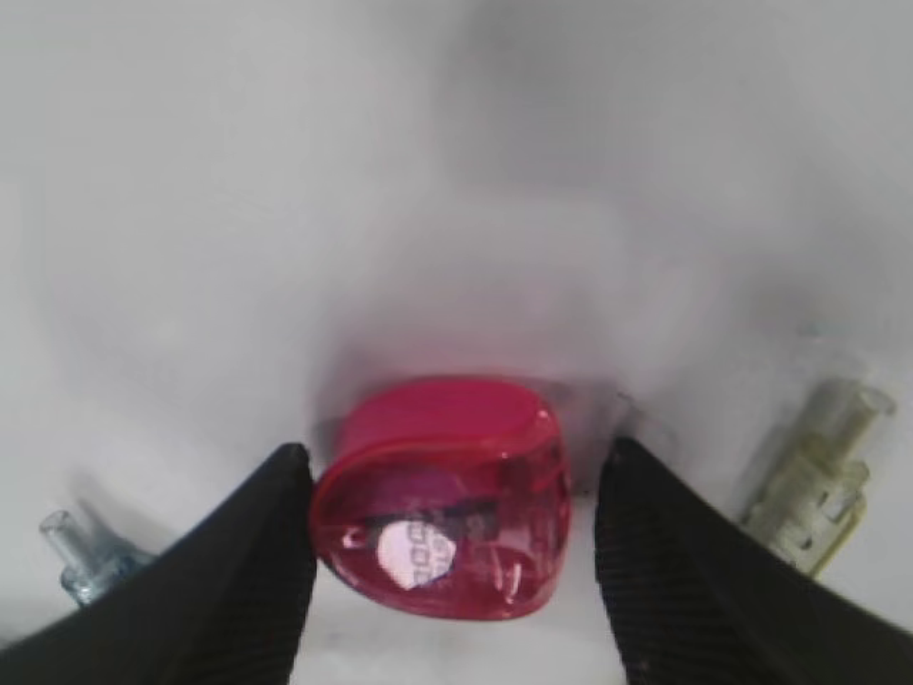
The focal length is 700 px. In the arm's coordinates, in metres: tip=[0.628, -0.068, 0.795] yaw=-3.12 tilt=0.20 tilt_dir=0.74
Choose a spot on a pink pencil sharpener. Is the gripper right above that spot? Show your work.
Pink pencil sharpener: pixel (444, 500)
Where the gripper would land: (452, 463)
Error right in the image ≈ 0.000 m
Error up in the image ≈ 0.004 m
Image right, in the arm's axes = (cos(yaw), sin(yaw)) = (cos(-3.12), sin(-3.12)) = (-1.000, -0.022)
Image up, in the arm's axes = (-sin(yaw), cos(yaw)) = (0.022, -1.000)
Move = error right × image right + error up × image up = 0.000 × (-1.000, -0.022) + 0.004 × (0.022, -1.000) = (0.000, -0.004) m
Goal = tip + move = (0.628, -0.068) + (0.000, -0.004) = (0.628, -0.072) m
Distance to move = √(0.000² + (-0.004)²) = 0.004 m
Lined up (within 0.02 m)? 0.004 < 0.02, so yes
